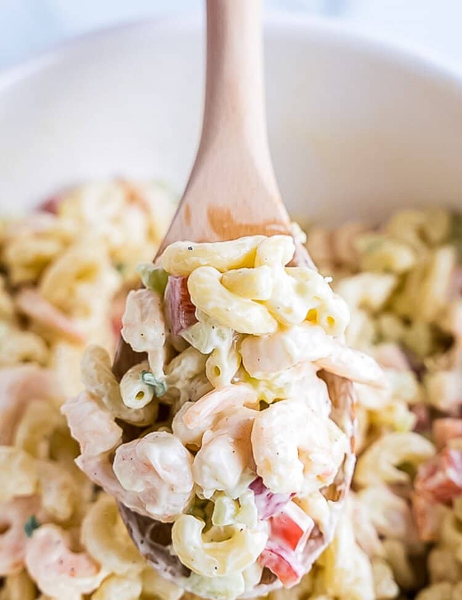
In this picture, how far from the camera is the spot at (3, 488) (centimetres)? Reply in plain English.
The estimated depth of the spot at (3, 488) from the camera is 40.8 centimetres.
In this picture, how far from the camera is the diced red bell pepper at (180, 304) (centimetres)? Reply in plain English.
The estimated depth of the diced red bell pepper at (180, 304) from the camera is 35.9 centimetres.
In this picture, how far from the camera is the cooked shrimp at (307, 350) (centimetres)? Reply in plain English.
The estimated depth of the cooked shrimp at (307, 350) from the camera is 35.0 centimetres.
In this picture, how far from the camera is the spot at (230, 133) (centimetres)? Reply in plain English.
The estimated depth of the spot at (230, 133) from the camera is 40.3 centimetres.
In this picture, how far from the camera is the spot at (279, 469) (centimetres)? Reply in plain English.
The estimated depth of the spot at (279, 469) from the camera is 34.3 centimetres.
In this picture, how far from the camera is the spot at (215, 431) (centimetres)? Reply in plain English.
The estimated depth of the spot at (215, 431) from the camera is 35.5 centimetres.
